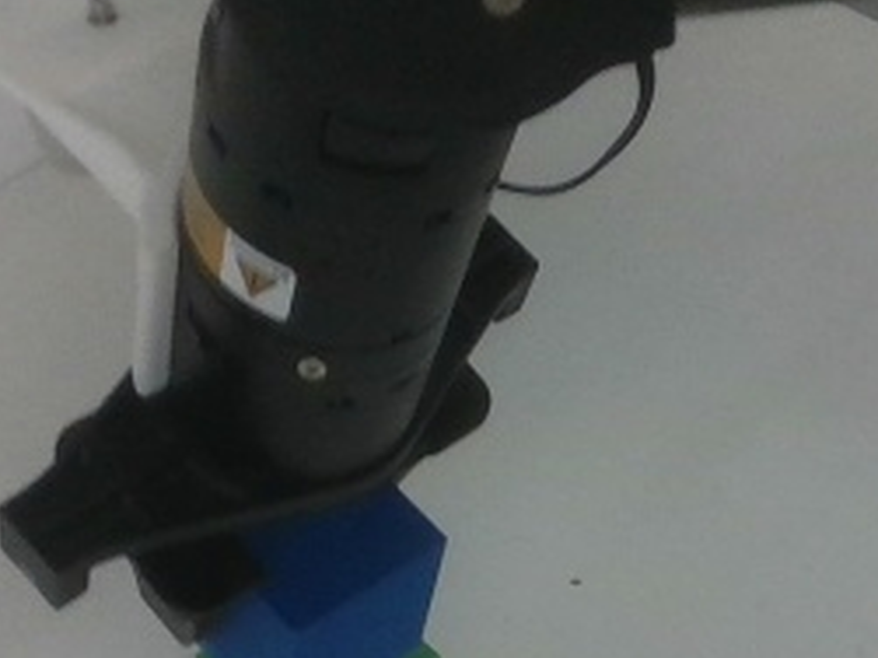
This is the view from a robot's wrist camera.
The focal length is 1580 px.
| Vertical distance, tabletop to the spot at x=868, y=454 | 0 cm |
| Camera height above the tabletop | 48 cm |
